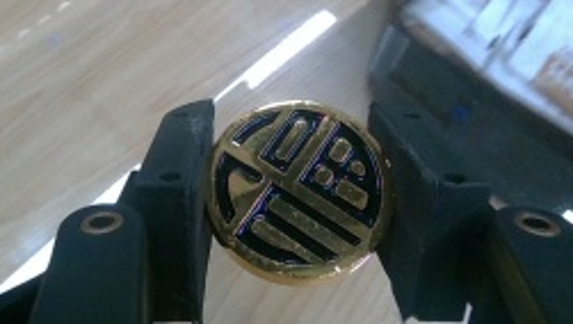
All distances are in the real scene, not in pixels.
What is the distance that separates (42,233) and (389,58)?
18.1cm

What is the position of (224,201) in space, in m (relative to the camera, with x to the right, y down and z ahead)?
(-0.012, 0.007, 0.092)

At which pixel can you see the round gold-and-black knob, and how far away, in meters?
(300, 190), 0.092 meters

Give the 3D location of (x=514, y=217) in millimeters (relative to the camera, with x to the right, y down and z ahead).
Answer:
(33, 8, 75)

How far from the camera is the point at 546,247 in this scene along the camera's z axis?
70 mm

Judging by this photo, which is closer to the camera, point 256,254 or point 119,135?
point 256,254

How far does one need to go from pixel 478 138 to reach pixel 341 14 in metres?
0.119

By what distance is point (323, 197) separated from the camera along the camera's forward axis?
0.091 meters

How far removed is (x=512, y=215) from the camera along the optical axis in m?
0.076

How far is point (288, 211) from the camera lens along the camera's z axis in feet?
0.296

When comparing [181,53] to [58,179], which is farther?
[181,53]

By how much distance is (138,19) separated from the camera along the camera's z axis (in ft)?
0.948

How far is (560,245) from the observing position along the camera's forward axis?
0.070 metres

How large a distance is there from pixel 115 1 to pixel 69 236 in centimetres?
26.5

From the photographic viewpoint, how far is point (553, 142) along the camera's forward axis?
195 mm

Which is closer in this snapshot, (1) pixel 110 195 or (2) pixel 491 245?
(2) pixel 491 245

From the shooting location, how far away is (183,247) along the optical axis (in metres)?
0.078
